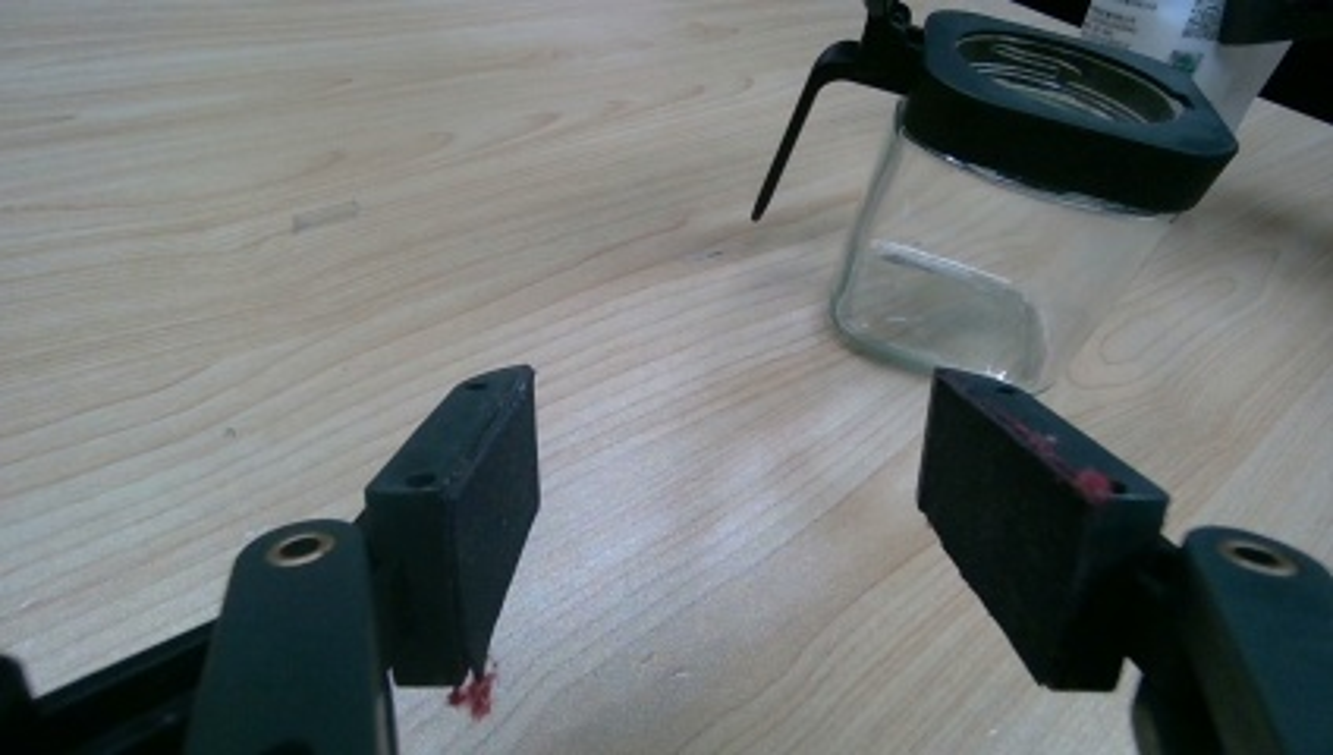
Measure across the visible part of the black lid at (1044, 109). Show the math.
Real size: about 6.8 cm
Opposite edges: (918, 78), (1229, 156)
Apparent size = sqrt((1229 - 918)^2 + (156 - 78)^2) = 321 px
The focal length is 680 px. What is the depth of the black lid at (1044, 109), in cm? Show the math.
Depth = focal length * real size / apparent size = 680 * 6.8 / 321 = 14.4 cm
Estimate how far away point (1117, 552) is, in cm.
6.6
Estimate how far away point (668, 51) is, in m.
0.368
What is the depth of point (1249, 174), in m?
0.359
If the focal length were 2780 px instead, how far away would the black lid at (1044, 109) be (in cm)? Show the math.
Depth = focal length * real size / apparent size = 2780 * 6.8 / 321 = 58.9 cm
